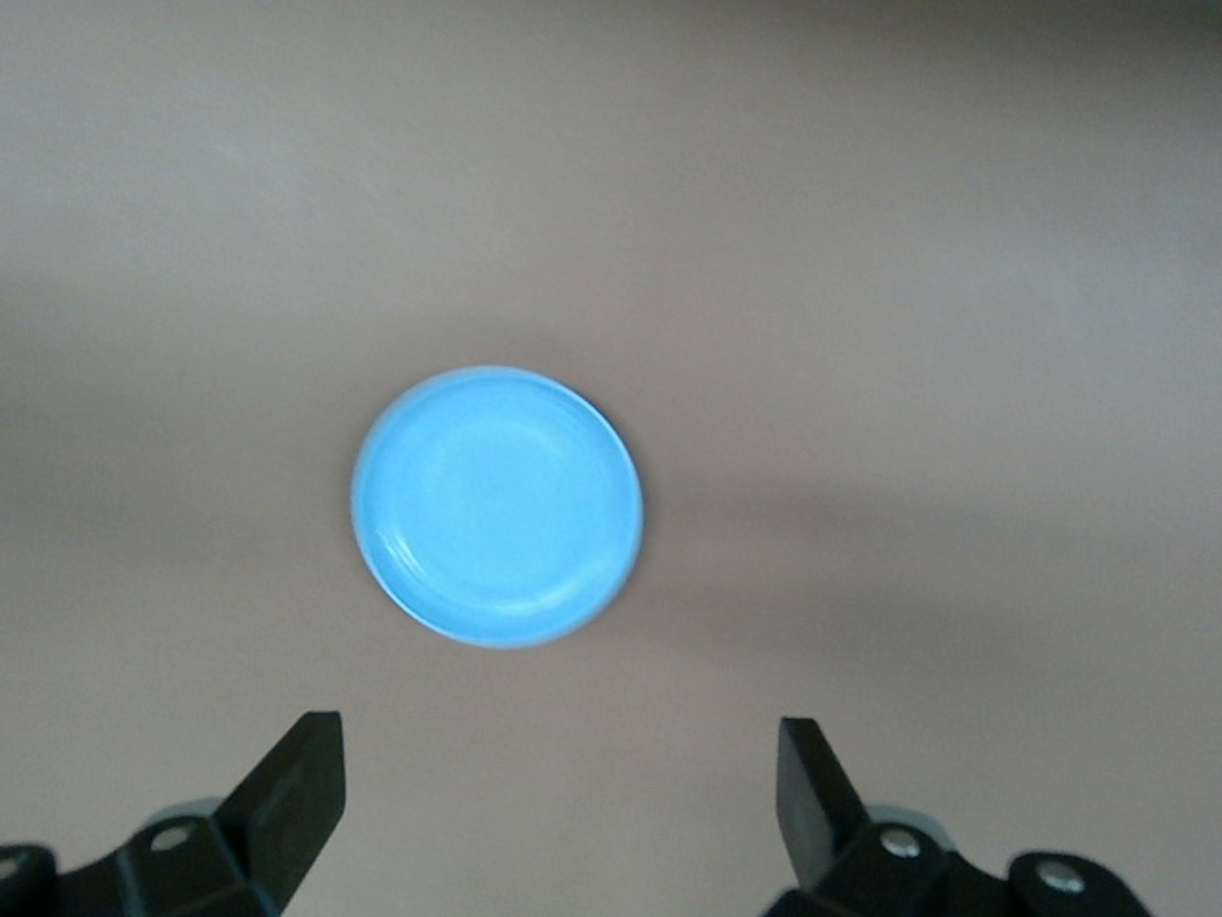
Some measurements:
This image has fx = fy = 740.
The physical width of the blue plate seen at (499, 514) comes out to 204 mm.
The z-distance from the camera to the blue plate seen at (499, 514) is 528 mm.
